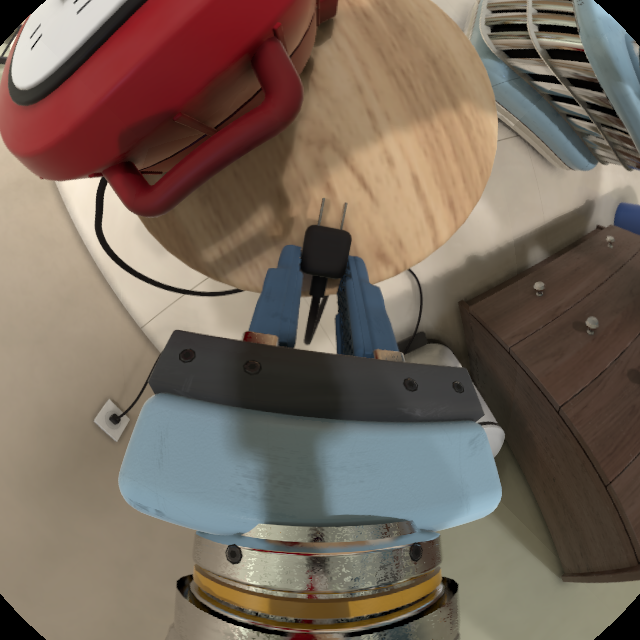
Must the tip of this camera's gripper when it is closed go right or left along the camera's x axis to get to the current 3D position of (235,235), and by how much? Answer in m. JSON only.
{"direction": "left", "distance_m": 0.057}

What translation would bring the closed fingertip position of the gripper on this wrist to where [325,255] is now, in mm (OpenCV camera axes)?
(3, -4, -19)

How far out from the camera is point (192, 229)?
0.501 ft

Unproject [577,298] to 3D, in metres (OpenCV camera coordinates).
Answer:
(0.626, -0.052, 0.388)

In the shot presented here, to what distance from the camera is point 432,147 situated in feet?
0.42

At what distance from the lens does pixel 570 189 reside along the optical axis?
1.539 ft

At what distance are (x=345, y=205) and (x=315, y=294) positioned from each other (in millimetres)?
53

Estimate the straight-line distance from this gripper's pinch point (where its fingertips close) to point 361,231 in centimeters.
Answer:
3.9

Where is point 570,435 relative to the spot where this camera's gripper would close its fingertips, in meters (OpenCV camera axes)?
(0.416, 0.222, 0.091)

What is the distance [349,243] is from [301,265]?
0.03 m

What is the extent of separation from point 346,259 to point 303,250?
2.4cm

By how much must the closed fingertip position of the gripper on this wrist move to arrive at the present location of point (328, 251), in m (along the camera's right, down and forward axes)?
(0.004, -0.006, -0.020)

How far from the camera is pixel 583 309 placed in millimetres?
358

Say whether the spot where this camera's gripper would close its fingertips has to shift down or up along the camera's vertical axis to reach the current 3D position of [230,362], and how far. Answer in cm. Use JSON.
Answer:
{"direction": "down", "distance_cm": 4.1}

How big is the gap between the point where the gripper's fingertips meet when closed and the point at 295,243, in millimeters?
28

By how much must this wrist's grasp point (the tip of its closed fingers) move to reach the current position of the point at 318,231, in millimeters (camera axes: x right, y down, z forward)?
(-1, -17, -23)

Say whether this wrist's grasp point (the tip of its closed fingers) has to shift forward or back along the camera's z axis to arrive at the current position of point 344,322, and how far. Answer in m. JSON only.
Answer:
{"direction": "back", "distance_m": 0.025}

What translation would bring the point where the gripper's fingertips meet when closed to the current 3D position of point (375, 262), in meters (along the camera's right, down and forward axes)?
(0.038, -0.009, 0.016)

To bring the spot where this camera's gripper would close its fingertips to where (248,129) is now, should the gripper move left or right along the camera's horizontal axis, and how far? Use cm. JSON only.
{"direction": "left", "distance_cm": 2.4}

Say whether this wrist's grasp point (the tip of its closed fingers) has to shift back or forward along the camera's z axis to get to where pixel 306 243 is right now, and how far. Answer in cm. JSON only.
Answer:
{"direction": "back", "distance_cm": 2.1}
